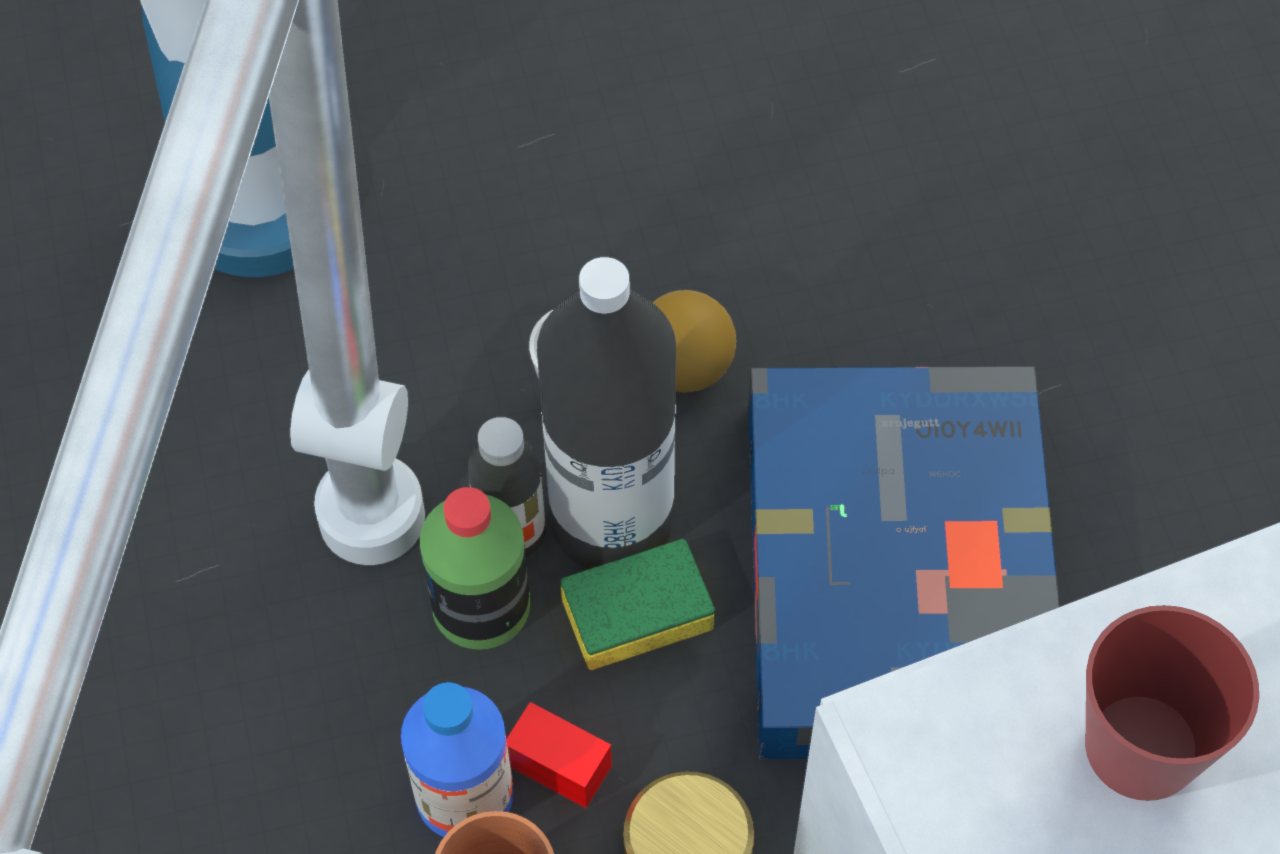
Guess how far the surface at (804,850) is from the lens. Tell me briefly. Estimated at 1.46 meters.
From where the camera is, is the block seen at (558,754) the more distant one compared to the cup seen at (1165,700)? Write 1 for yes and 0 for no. 1
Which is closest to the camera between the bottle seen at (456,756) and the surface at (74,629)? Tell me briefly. The surface at (74,629) sits closer.
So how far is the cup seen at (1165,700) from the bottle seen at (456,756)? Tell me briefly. Looks like 0.44 meters.
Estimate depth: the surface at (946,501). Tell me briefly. Roughly 1.62 meters from the viewpoint.
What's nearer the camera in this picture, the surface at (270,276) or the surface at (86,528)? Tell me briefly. The surface at (86,528) sits closer.
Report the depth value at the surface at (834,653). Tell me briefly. Looks like 1.57 meters.
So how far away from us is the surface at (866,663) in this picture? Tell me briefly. I'd say 1.56 meters.
